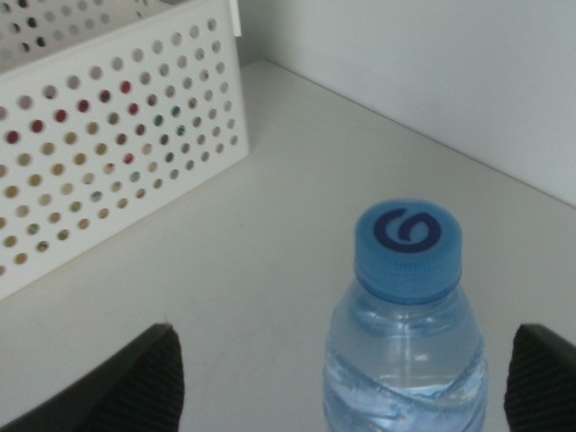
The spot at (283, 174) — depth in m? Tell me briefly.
The range from the camera to the spot at (283, 174) is 0.473 meters.
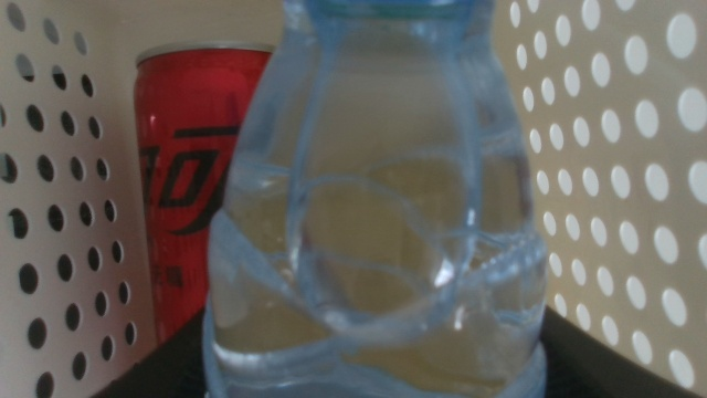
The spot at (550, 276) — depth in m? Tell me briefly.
The range from the camera to the spot at (550, 276) is 0.234 meters.
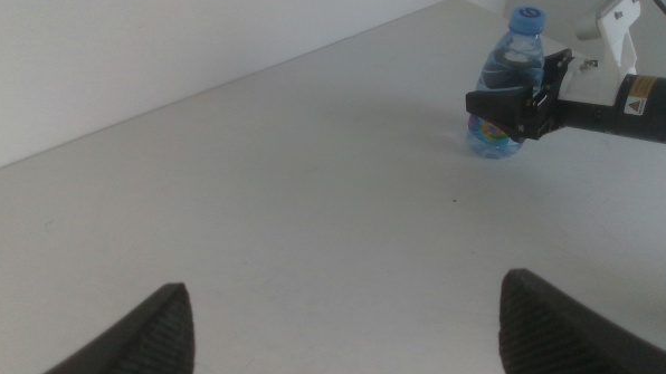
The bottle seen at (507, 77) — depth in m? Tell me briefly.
The range from the camera to the bottle seen at (507, 77) is 0.503 meters.
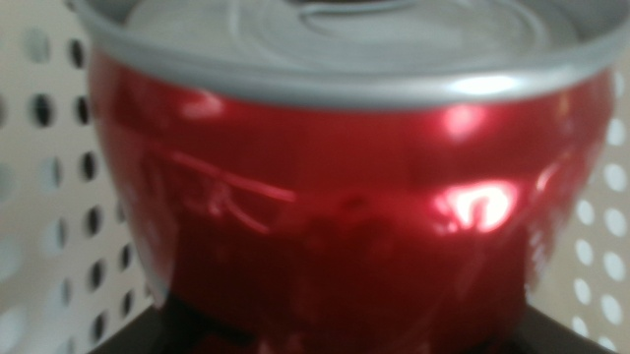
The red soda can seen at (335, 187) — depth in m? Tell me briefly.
The range from the camera to the red soda can seen at (335, 187) is 0.219 meters.
